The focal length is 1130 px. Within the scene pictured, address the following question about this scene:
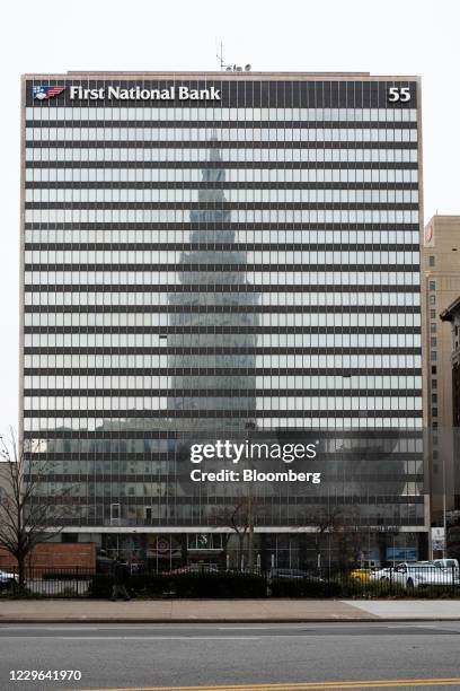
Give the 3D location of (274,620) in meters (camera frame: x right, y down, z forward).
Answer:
(1.28, 7.90, 32.59)

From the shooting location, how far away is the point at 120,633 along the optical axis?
1081 inches

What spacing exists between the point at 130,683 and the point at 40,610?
60.8 ft

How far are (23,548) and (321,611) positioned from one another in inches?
745

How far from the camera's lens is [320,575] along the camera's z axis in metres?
49.1

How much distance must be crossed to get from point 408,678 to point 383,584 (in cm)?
2462

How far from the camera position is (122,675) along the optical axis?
1864 centimetres

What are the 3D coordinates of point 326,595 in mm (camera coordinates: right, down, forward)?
(3508, 9087, 41219)

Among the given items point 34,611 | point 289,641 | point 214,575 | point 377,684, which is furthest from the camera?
point 214,575

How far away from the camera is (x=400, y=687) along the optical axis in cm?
1747

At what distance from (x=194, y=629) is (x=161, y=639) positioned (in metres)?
4.34

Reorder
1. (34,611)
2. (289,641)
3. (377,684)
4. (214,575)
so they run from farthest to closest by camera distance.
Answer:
(214,575) > (34,611) > (289,641) > (377,684)

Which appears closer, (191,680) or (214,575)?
(191,680)

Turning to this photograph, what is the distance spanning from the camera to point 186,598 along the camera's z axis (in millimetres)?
40594

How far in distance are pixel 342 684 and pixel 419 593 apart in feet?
81.4

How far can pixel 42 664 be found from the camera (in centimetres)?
2000

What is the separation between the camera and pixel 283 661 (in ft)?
68.1

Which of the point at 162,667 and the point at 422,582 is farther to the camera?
the point at 422,582

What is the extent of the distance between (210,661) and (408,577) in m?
29.9

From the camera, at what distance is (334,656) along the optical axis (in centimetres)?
2148

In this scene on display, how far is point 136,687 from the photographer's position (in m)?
17.3

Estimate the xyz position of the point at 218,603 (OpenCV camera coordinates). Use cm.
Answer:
(-40, 878, 3859)
